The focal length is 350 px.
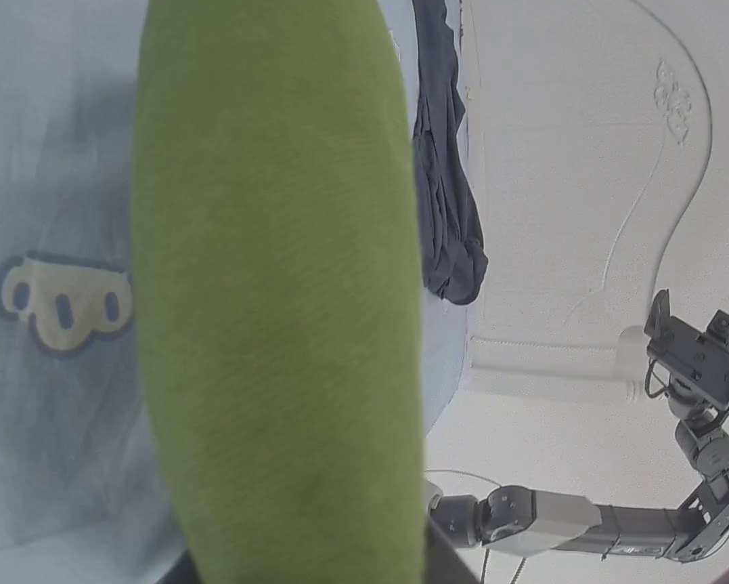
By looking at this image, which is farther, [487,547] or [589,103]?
[589,103]

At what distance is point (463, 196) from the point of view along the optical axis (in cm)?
55.0

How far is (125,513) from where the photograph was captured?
0.119 m

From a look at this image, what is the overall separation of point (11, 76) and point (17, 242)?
0.054 meters

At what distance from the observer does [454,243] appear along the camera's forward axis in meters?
0.517

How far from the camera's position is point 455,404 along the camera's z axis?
914 millimetres

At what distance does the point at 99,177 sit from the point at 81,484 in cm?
11.9

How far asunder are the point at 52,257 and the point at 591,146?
99.6 cm

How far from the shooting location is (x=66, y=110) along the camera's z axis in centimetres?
8.3

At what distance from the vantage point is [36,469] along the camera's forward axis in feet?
0.280

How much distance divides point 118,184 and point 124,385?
79 mm

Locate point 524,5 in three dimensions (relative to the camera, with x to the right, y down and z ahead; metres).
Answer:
(0.493, -0.794, 0.770)

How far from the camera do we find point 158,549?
133 mm

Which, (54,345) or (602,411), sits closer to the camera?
(54,345)

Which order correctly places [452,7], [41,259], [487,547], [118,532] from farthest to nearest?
[452,7] > [487,547] > [118,532] > [41,259]

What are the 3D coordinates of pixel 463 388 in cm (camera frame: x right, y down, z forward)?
(25.9, 25.3, 90.8)

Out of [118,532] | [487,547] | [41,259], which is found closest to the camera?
[41,259]

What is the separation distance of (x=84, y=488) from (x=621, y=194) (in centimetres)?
100.1

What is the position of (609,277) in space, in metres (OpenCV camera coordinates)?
(0.580, -0.019, 0.753)

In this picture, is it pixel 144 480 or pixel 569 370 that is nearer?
pixel 144 480

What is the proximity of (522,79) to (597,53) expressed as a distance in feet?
0.726

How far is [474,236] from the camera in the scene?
0.593 m

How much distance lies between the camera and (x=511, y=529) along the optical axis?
1.341 feet
